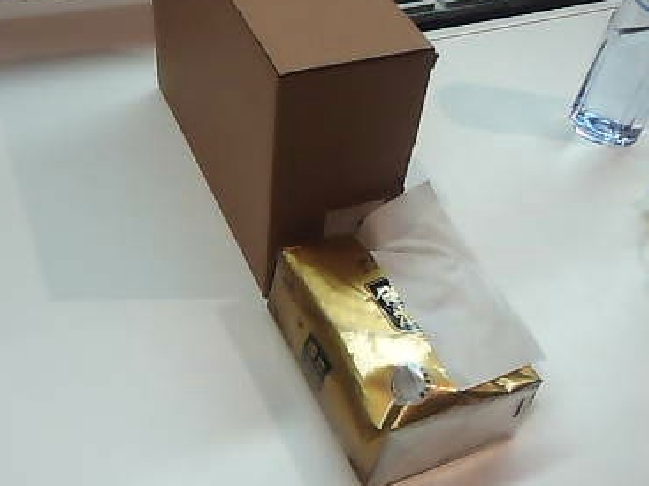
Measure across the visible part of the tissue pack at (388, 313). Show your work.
True size ≈ 13.7 cm
Edge pixels: (348, 237), (462, 453)
Size in the image = √((462 − 348)² + (453 − 237)²) = 244 px
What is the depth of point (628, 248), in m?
0.592
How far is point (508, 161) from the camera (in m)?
0.645
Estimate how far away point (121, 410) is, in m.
0.443
